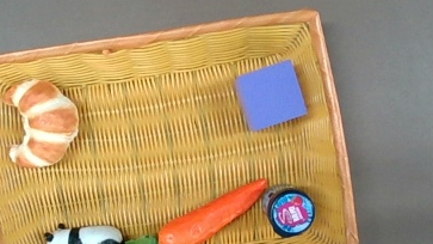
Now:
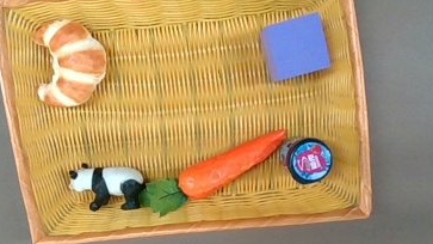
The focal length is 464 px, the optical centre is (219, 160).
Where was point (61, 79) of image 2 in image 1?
[32, 140]
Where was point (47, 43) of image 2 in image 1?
[16, 104]
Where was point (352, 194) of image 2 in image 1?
[339, 242]
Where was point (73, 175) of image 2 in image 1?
[49, 237]
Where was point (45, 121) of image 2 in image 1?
[19, 182]
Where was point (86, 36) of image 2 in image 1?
[56, 95]
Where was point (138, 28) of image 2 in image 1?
[110, 82]
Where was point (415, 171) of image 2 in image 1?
[404, 213]
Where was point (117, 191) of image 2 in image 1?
out of view
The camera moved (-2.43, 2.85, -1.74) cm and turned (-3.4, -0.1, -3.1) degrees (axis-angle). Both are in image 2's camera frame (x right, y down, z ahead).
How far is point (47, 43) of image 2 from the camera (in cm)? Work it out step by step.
Match in image 1: (16, 104)
Lens distortion: small
Corrected for the turn = (16, 104) rotated by (3.4, 0.1, 3.1) degrees = (19, 65)
Shift in x = 19 - 47 = -28 px
Pixels from centre = 19 - 219 = -200 px
Depth = (focal length * move right - pixels from centre * move ahead) / shift = (464 * (-2.43) - (-200) * (-1.74)) / (-28) = (-1127.52 - 348) / (-28) = -1475.52 / (-28) = 52.7 cm
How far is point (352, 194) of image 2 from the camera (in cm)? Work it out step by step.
Match in image 1: (339, 242)
Lens distortion: small
Corrected for the turn = (339, 242) rotated by (3.4, 0.1, 3.1) degrees = (335, 220)
Shift in y = 220 - 194 = 26 px
Pixels from centre = 220 - 160 = 60 px
Depth = (focal length * move down - pixels from centre * move ahead) / shift = (464 * 2.85 - 60 * (-1.74)) / 26 = (1322.4 - (-104.4)) / 26 = 1426.8 / 26 = 54.9 cm
